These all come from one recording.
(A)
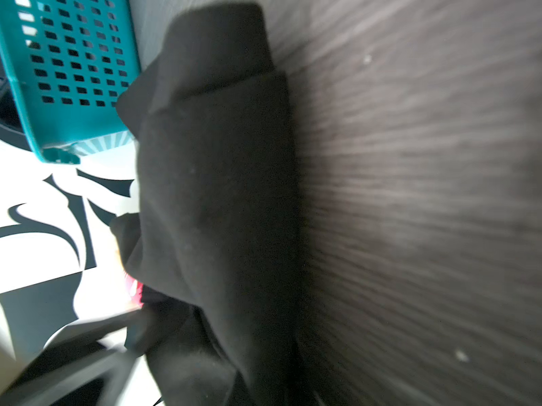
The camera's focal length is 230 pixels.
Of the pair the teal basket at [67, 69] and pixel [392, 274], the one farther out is the teal basket at [67, 69].
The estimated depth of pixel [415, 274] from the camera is 48 mm.
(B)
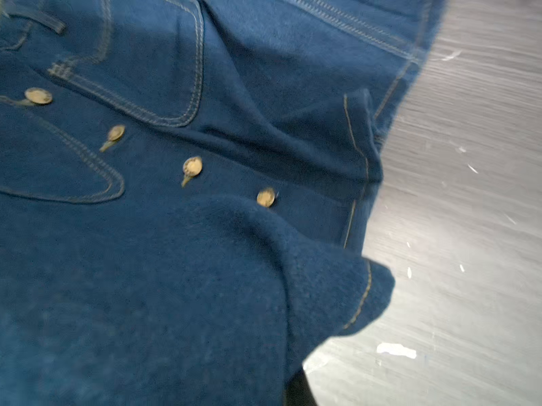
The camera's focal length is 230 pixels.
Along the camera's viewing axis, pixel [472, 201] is 189 mm out.
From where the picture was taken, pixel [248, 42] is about 190 mm away.
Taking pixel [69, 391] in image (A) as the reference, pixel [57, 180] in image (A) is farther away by 366 mm.
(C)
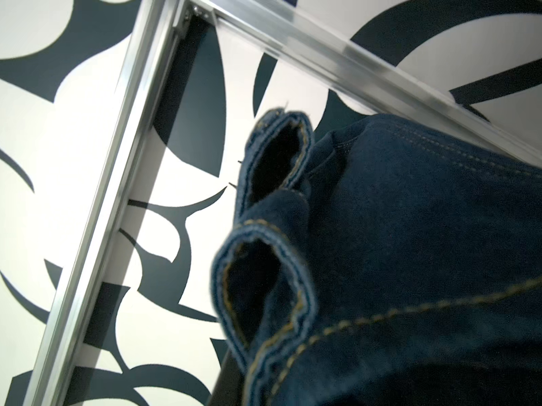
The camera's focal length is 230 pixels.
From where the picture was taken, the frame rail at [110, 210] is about 244 mm away.
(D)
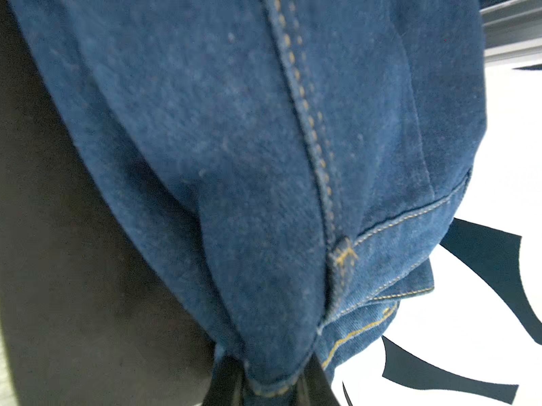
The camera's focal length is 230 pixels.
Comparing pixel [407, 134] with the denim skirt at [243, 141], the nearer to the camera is the denim skirt at [243, 141].
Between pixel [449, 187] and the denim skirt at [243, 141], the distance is 107 mm.
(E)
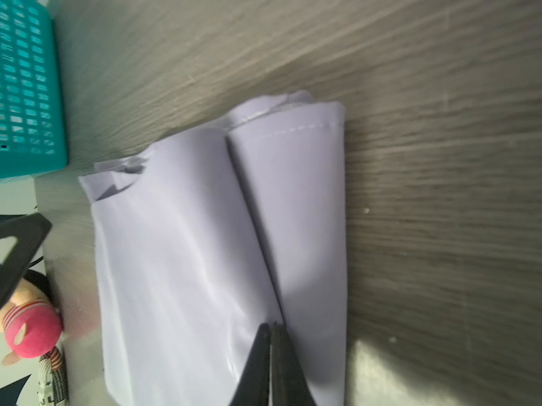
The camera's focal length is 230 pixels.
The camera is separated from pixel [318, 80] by 94 mm.
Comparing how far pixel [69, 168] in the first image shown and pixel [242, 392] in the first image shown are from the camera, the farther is pixel [69, 168] in the first image shown.
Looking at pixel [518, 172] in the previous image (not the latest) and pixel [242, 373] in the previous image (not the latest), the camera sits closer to pixel [242, 373] in the previous image (not the latest).
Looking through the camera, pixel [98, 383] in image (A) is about 140 mm away.
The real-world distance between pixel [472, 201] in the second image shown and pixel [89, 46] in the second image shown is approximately 359 mm.
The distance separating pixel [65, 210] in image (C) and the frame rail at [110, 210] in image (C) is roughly 75 mm.
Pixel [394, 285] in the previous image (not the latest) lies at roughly 125 mm from the camera.
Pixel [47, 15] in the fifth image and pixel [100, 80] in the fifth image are 169 mm apart.
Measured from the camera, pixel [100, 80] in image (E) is 234 mm away.
